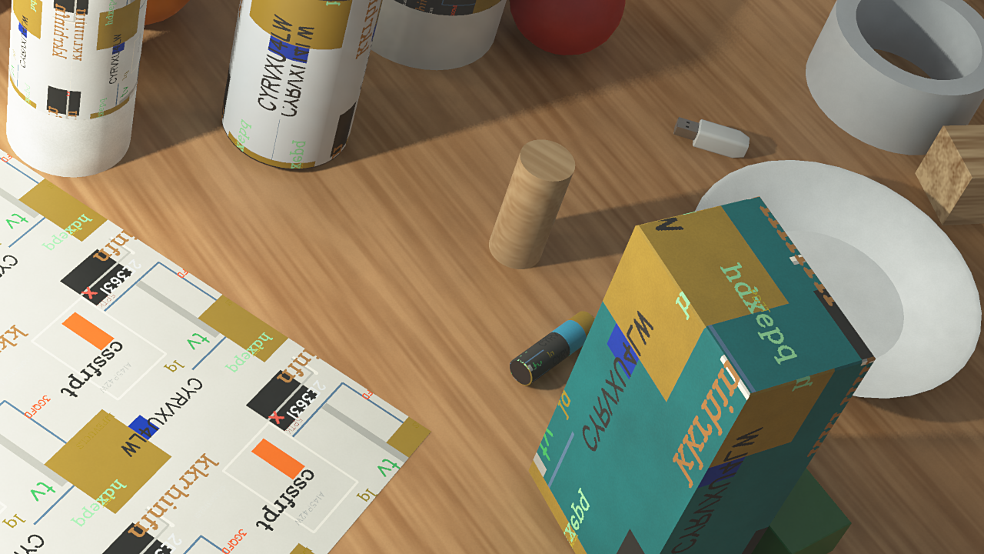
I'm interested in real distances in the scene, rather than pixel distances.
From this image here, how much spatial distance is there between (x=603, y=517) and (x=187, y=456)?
18.3cm

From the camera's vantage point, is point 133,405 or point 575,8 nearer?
point 133,405

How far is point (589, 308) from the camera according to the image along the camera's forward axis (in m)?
0.899

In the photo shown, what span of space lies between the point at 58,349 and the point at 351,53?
0.638 feet

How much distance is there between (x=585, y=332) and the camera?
0.871 meters

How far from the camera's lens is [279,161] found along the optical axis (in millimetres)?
902

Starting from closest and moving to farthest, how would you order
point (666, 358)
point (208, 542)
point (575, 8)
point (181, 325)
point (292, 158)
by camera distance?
point (666, 358), point (208, 542), point (181, 325), point (292, 158), point (575, 8)

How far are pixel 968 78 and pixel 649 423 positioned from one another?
1.282 feet

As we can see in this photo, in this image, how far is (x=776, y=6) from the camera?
1091mm

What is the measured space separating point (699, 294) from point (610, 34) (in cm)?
34.4

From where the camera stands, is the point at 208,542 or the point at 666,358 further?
the point at 208,542

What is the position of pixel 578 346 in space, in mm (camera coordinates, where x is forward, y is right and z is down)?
(870, 42, 33)

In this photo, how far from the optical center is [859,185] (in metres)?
0.974

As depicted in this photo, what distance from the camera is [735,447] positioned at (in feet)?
2.256

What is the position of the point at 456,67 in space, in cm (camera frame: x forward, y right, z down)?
(98.9, -2.0, -11.5)

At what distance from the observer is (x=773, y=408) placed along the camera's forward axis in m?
0.676

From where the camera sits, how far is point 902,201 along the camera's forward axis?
97.1 cm
